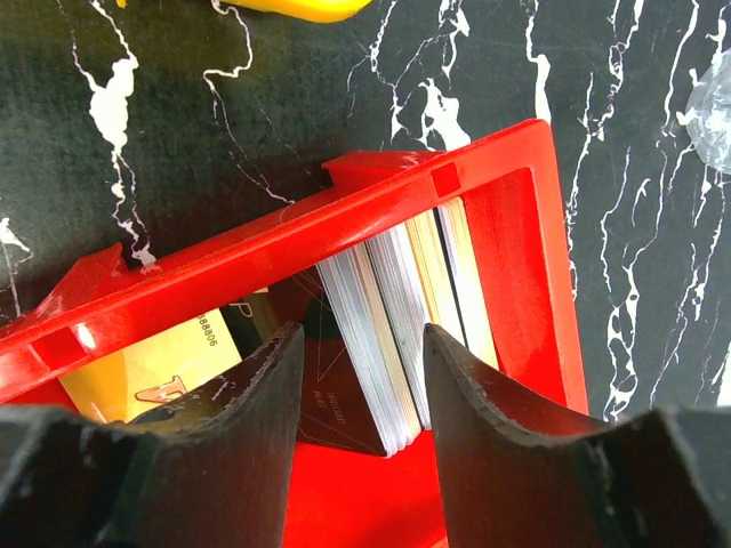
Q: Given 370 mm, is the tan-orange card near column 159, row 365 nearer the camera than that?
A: yes
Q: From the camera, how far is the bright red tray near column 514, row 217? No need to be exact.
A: Approximately 129 mm.
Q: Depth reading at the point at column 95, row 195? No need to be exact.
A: 147 mm or so.
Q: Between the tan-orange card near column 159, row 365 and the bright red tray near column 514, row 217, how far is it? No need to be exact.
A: Straight line: 125 mm.
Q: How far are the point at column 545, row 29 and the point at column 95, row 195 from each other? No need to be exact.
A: I get 198 mm.
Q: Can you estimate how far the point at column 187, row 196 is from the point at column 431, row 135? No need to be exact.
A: About 102 mm apart.
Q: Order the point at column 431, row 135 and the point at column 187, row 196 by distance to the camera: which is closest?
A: The nearer one is the point at column 187, row 196.
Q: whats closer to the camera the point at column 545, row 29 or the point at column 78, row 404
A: The point at column 78, row 404 is closest.
